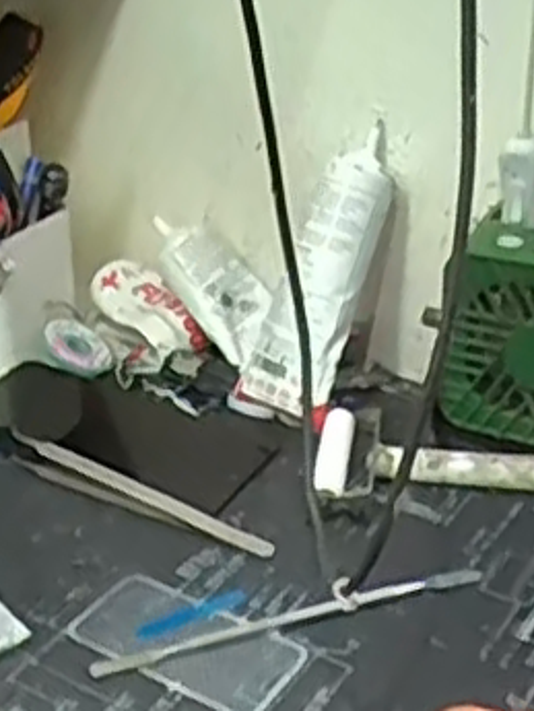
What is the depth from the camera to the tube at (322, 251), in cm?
60.6
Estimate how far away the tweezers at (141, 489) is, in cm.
55.5
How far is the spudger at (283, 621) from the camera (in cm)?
48.7
